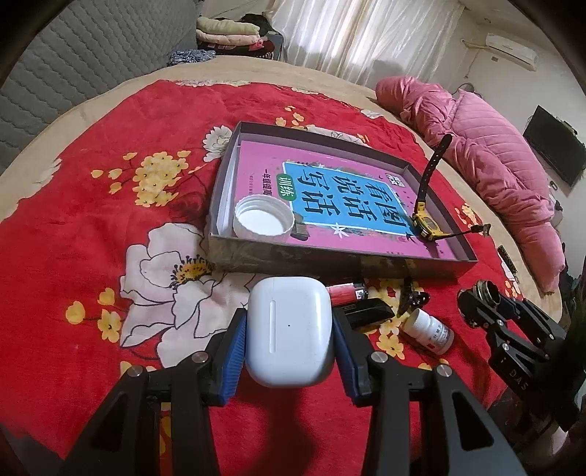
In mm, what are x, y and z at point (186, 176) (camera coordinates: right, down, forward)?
(-112, -86, 214)

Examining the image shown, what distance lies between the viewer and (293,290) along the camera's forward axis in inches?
4.36

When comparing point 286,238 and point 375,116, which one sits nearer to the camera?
point 286,238

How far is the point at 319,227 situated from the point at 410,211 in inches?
6.54

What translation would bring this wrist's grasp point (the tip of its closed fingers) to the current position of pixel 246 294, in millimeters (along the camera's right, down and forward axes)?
(-32, -6, 33)

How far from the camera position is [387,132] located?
1.672 ft

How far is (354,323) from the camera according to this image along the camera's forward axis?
15.9 centimetres

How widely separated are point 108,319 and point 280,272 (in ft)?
0.450

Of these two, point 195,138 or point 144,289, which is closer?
point 144,289

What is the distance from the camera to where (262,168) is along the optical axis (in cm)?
25.5

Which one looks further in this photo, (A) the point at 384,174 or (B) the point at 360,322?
(A) the point at 384,174

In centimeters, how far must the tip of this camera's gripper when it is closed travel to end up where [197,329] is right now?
6.1

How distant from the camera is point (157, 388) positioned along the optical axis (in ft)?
0.199

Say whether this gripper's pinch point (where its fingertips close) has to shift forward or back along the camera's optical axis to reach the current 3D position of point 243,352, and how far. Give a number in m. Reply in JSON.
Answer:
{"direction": "back", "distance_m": 0.032}

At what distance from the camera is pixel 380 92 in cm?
85.3

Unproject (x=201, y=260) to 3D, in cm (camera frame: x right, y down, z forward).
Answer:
(-6.7, 0.4, 16.0)

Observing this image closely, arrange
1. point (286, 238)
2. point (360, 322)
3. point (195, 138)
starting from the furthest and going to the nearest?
point (195, 138)
point (286, 238)
point (360, 322)

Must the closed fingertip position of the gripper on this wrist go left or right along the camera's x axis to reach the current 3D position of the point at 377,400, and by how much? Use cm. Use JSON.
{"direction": "right", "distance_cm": 2.9}

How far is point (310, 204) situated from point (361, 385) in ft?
0.637

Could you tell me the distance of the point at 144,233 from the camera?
0.504 feet

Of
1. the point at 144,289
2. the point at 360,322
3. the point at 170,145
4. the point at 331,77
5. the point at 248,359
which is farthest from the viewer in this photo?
the point at 331,77

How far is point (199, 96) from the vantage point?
37.5cm

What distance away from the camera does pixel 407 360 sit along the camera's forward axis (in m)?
0.158

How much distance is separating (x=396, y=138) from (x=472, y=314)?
0.536 meters

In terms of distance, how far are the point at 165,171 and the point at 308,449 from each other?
0.954 ft

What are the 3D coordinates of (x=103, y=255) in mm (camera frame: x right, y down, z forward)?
(-149, -1, 134)

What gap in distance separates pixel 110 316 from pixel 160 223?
8.9 cm
